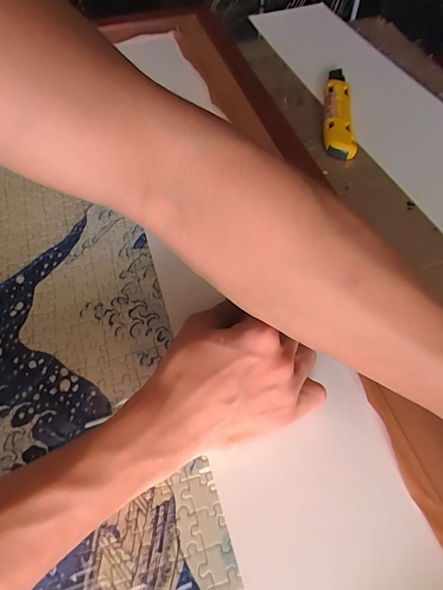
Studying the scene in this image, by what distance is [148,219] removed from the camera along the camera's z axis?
0.171 meters

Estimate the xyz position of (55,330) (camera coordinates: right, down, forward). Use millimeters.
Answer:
(-133, 29, 294)

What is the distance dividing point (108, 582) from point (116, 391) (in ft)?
0.363

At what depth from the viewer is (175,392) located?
0.700 feet

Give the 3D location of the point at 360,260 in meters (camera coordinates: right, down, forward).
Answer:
(0.063, -0.016, 0.166)

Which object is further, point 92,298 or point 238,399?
point 92,298

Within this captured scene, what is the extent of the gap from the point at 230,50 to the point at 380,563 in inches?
23.16

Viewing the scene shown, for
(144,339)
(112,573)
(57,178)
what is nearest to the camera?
(57,178)

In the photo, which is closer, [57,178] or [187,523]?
[57,178]

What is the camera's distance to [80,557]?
219 millimetres

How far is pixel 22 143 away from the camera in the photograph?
0.136 meters

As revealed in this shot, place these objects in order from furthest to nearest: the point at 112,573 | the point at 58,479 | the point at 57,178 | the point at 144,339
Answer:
the point at 144,339 → the point at 112,573 → the point at 58,479 → the point at 57,178

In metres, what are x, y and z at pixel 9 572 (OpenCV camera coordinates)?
(-0.098, 0.128, 0.171)

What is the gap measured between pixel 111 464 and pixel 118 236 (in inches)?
8.36

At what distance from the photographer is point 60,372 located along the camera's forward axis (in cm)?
27.7

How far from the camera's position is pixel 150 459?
20.2cm

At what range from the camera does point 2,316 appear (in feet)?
0.988

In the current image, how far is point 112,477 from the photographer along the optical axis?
7.60 inches

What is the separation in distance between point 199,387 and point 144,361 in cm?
8.1

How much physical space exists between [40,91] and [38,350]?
21.0 centimetres

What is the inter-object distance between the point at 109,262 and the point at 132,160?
19.3 cm

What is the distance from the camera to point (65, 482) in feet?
0.610

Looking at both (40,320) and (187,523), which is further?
(40,320)
